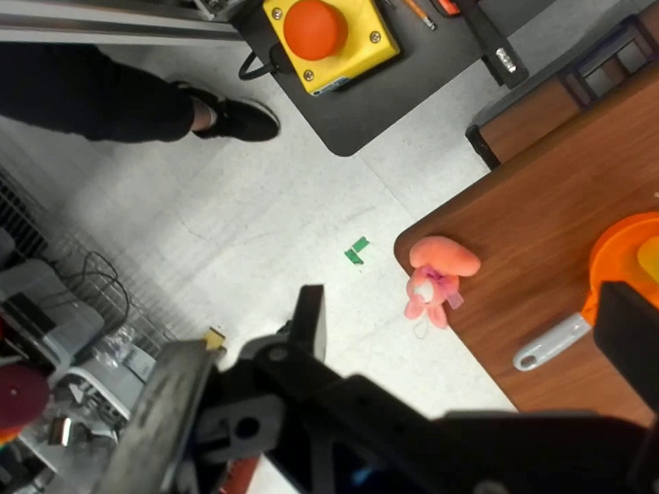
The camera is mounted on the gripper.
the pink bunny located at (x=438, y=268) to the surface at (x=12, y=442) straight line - 58.6 in.
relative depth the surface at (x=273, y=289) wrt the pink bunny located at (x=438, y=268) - 39.6 in.
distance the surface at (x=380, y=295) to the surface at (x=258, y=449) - 48.7 in.
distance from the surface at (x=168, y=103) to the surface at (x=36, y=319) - 25.0 in.
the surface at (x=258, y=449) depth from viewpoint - 4.6 in.
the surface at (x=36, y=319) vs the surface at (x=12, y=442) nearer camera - The surface at (x=36, y=319).
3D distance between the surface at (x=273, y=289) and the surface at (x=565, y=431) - 52.0 in.
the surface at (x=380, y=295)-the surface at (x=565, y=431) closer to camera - The surface at (x=565, y=431).
